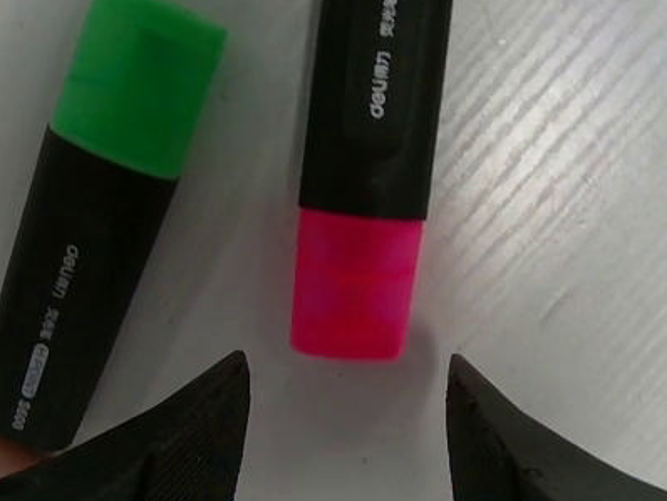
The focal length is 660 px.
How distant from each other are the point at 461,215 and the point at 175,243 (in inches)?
2.60

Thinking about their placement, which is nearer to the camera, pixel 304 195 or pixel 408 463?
pixel 304 195

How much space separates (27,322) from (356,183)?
0.254 ft

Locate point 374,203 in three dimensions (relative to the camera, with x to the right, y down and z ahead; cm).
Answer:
(0.8, -0.9, 13.4)

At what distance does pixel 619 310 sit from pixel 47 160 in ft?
0.433

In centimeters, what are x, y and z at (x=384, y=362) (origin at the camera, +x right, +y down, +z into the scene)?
(1.3, 2.8, 15.9)

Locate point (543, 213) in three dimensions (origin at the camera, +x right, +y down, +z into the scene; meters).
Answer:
(0.049, -0.008, 0.150)

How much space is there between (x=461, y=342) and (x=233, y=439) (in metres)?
0.059

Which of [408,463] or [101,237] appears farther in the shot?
[408,463]

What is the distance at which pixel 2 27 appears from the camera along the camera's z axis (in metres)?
0.143

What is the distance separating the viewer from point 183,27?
0.128 m

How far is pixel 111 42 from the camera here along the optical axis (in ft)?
0.420

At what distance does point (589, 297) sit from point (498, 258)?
0.025 meters

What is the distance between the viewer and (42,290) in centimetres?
14.2

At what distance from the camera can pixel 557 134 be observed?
145mm

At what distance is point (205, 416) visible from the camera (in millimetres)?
109

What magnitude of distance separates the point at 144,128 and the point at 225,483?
71 millimetres

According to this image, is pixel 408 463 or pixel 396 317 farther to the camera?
pixel 408 463

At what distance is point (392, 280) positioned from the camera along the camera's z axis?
139 mm

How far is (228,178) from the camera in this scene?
149 millimetres

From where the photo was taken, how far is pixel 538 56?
14.2 centimetres
